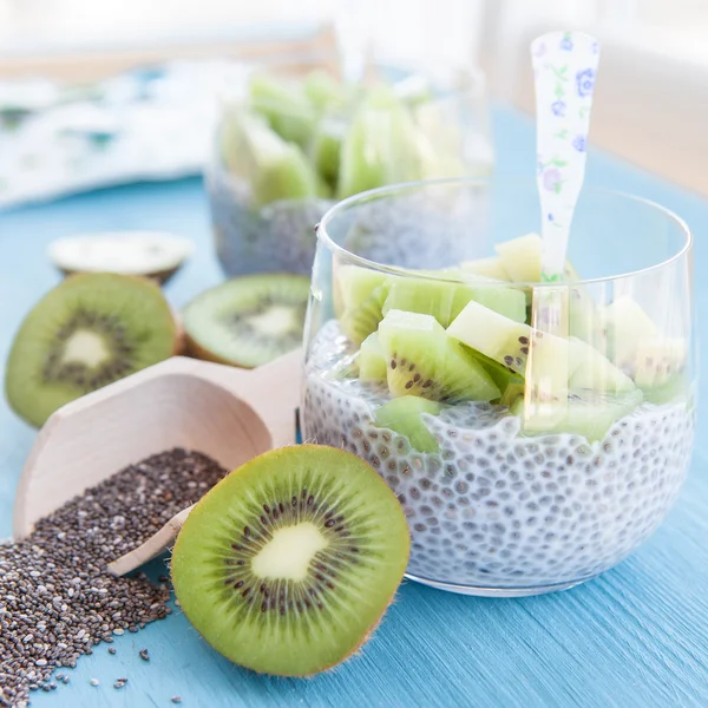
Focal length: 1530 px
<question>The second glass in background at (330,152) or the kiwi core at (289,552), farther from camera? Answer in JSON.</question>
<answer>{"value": "second glass in background"}</answer>
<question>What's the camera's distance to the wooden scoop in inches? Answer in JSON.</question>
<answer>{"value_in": 15.9}</answer>
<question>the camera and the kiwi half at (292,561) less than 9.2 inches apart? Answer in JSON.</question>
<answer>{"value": false}</answer>
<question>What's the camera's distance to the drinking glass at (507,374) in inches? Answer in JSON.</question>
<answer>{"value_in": 12.8}</answer>
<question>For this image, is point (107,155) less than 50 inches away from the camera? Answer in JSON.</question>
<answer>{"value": true}</answer>
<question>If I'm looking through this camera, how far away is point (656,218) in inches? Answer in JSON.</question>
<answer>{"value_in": 14.4}</answer>
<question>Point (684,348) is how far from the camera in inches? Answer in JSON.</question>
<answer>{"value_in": 13.5}</answer>
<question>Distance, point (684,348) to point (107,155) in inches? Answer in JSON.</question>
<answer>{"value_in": 14.2}</answer>
